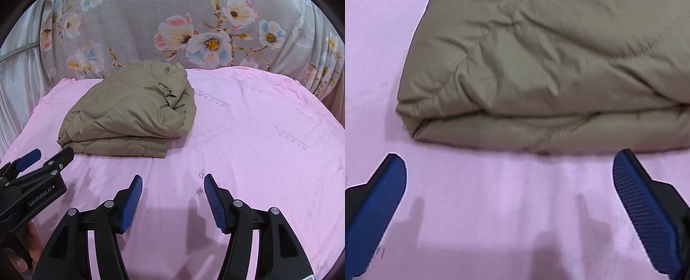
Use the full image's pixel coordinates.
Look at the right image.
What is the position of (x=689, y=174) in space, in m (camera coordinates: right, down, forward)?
(0.110, 0.028, 0.177)

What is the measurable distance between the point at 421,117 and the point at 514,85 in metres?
0.067

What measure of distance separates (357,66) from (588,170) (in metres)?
0.233

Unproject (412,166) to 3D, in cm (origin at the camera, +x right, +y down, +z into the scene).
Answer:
(-6.7, 1.9, 19.1)

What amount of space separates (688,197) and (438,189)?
15.1cm

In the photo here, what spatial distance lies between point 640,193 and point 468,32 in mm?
141

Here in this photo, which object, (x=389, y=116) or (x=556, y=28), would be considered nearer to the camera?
(x=556, y=28)

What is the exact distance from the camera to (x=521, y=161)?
0.631 feet

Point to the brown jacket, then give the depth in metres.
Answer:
(567, 40), 0.164 metres

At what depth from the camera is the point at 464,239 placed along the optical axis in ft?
0.518

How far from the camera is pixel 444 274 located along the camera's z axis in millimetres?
144

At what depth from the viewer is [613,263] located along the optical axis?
0.145m

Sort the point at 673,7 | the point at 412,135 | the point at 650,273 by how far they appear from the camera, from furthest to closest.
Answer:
the point at 412,135 > the point at 673,7 > the point at 650,273

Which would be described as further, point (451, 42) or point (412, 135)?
point (412, 135)

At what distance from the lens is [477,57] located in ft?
0.592

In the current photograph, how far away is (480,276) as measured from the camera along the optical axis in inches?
5.65

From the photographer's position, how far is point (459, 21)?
183 mm

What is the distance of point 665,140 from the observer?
0.182m
